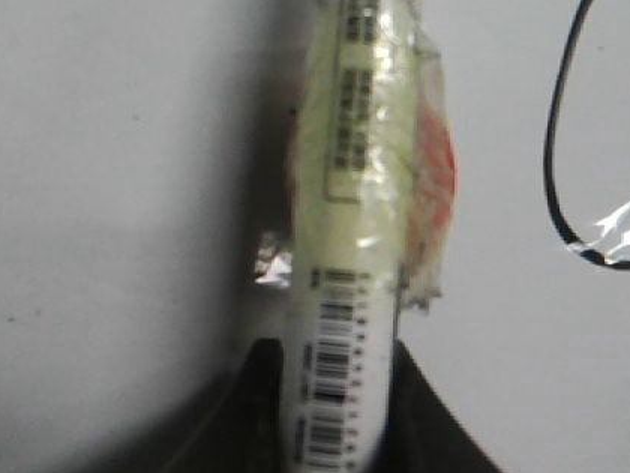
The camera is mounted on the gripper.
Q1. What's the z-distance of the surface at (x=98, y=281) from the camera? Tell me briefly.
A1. The distance between the lens and the surface at (x=98, y=281) is 11.8 cm.

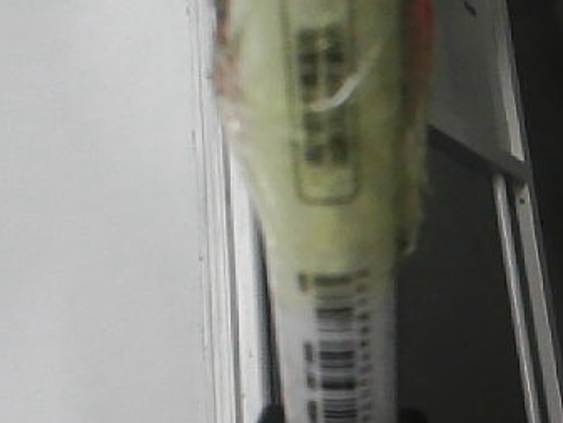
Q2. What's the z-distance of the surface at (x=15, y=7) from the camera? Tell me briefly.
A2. The distance between the lens and the surface at (x=15, y=7) is 29.4 cm.

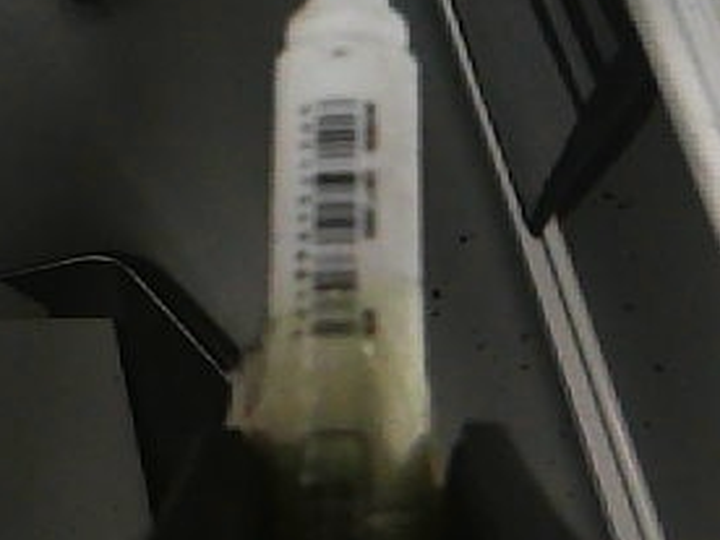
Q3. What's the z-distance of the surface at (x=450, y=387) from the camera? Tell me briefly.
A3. The distance between the lens and the surface at (x=450, y=387) is 113.1 cm.

